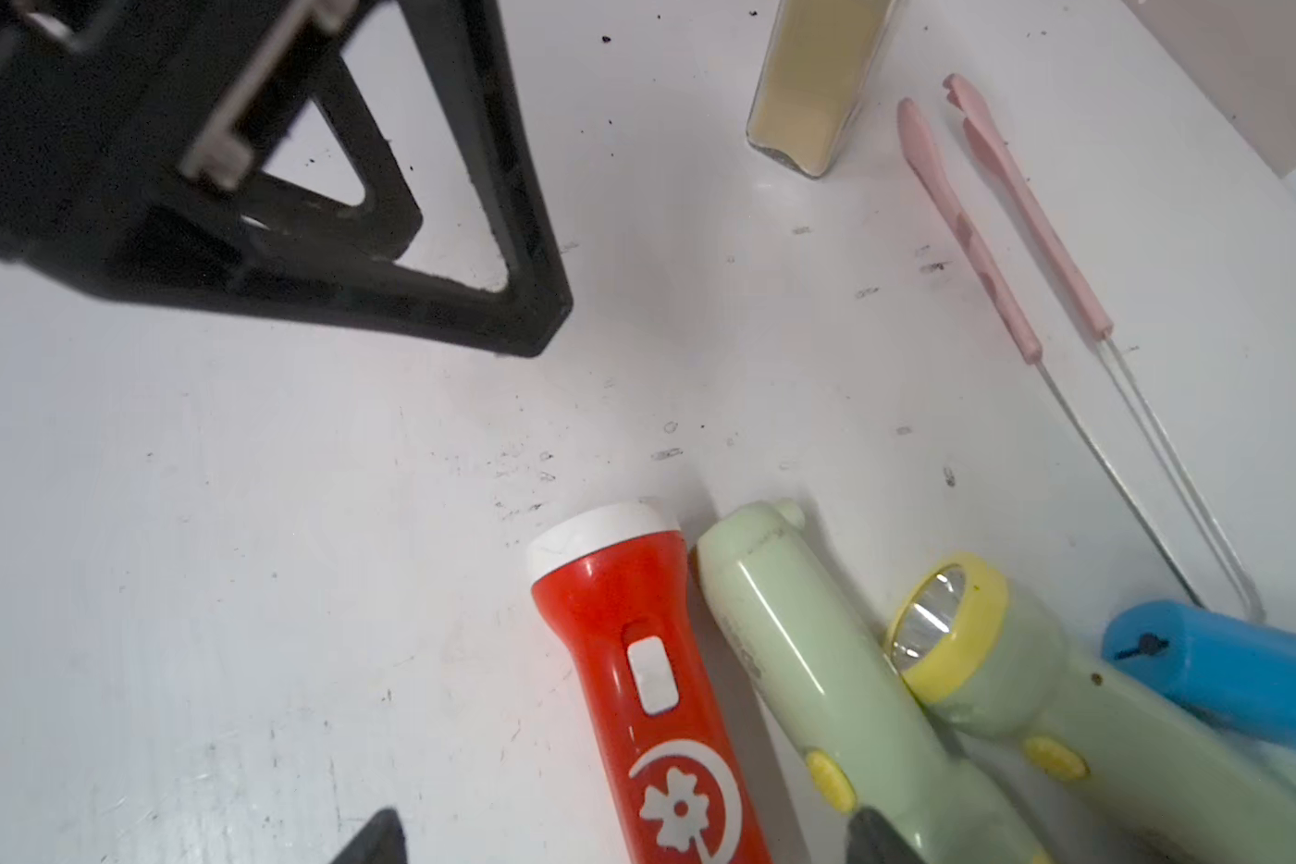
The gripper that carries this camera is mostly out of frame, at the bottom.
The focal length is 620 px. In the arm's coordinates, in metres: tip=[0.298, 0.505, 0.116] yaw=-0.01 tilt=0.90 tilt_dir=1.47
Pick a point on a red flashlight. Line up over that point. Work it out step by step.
Red flashlight: at (658, 734)
Going straight down, the gripper lands at: (591, 820)
Error right in the picture: about 0.015 m
Error up in the picture: about 0.020 m
Picture right, in the arm's axes = (cos(yaw), sin(yaw)) = (cos(-0.01), sin(-0.01)) = (1.000, -0.010)
Picture up, in the arm's axes = (-sin(yaw), cos(yaw)) = (0.010, 1.000)
Move = error right * picture right + error up * picture up = 0.015 * (1.000, -0.010) + 0.020 * (0.010, 1.000) = (0.015, 0.020) m
Goal = tip + move = (0.298, 0.505) + (0.015, 0.020) = (0.313, 0.525) m
Length of the move = sqrt(0.015^2 + 0.020^2) = 0.025 m
Lined up already (within 0.02 m)? 0.025 >= 0.02, so no
